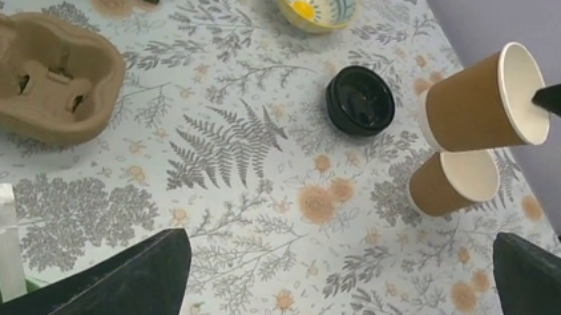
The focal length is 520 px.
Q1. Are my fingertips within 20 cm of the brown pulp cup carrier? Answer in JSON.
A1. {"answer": false}

